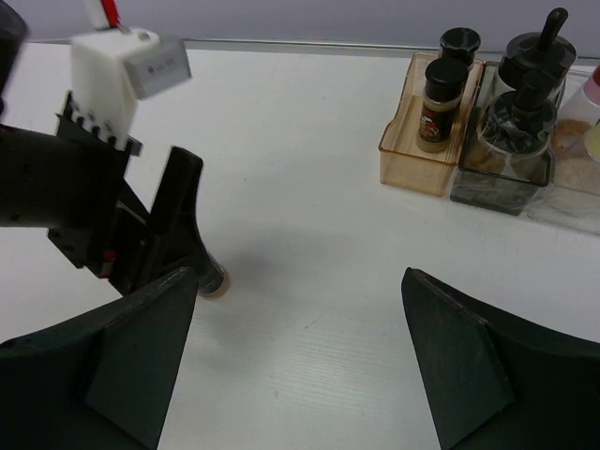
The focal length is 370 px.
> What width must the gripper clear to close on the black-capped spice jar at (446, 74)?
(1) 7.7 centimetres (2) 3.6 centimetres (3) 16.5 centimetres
(2) 3.6 centimetres
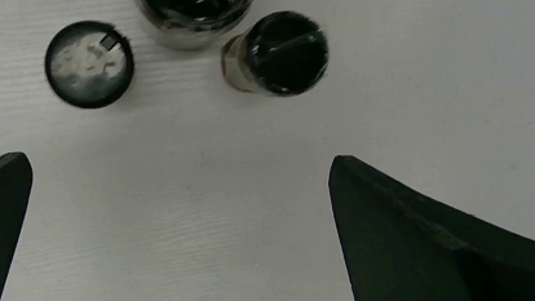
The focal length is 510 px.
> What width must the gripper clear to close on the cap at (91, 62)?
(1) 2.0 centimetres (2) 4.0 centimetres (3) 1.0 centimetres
(2) 4.0 centimetres
